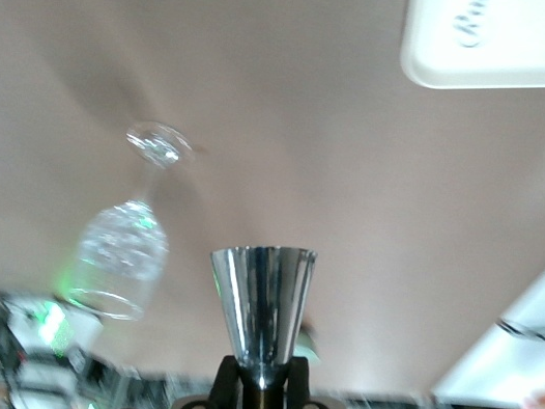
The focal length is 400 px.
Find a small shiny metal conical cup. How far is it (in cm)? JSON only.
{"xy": [261, 282], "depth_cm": 13.7}
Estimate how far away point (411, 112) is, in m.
0.378
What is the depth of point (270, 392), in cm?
13.5
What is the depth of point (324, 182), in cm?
47.7
